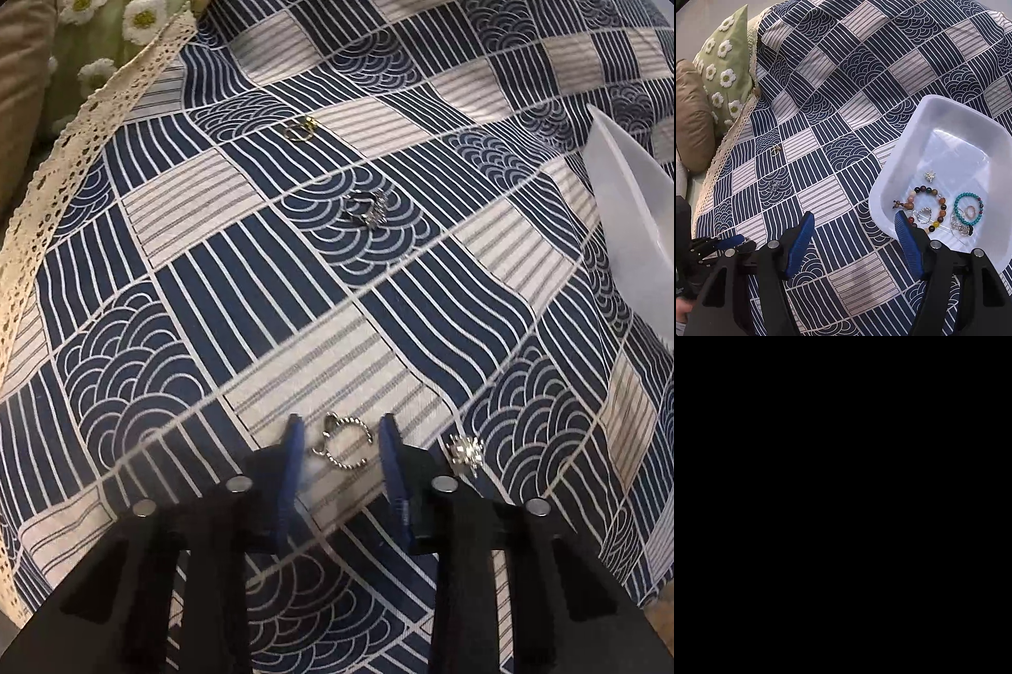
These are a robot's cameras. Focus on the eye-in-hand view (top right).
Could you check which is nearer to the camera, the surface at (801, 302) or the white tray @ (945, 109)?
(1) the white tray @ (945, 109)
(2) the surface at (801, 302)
(2) the surface at (801, 302)
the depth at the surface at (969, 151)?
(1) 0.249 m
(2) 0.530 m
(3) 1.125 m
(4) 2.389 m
(1) 0.249 m
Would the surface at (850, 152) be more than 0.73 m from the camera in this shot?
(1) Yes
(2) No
(2) No
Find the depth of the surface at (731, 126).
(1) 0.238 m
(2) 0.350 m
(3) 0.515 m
(2) 0.350 m
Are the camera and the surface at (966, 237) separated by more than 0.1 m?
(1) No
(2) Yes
(2) Yes
